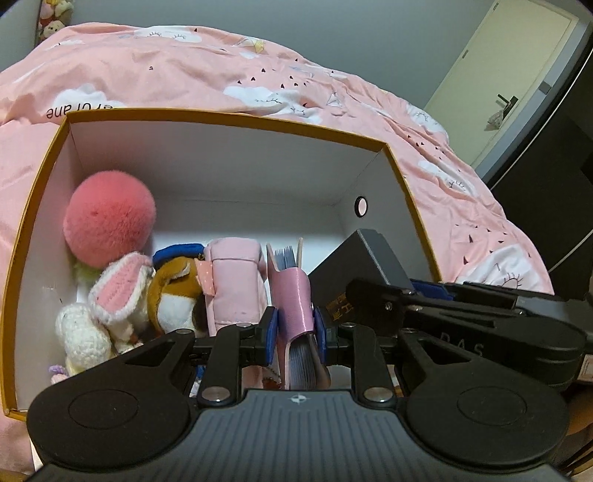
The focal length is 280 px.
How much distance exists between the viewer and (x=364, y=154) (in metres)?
0.246

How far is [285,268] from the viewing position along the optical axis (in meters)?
0.158

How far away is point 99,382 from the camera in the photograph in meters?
0.054

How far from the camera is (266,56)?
0.665 metres

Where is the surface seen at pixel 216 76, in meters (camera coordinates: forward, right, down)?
(0.421, -0.153, -0.323)

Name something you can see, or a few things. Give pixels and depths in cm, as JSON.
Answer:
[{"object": "pink card holder", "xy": [295, 304], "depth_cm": 13.9}]

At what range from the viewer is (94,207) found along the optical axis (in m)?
0.154

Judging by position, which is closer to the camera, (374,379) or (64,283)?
(374,379)

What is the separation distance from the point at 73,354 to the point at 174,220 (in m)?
0.159

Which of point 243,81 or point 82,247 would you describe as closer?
point 82,247

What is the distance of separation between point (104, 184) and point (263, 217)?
161 mm

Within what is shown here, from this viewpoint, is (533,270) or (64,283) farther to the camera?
(533,270)

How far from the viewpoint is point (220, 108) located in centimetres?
38.9

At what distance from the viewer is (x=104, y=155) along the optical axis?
18.0cm

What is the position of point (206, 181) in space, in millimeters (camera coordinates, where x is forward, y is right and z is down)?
(244, -86, -67)

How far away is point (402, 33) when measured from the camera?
1.463 meters

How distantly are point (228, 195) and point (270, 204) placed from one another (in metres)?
0.047

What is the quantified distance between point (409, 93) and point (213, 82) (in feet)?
7.012
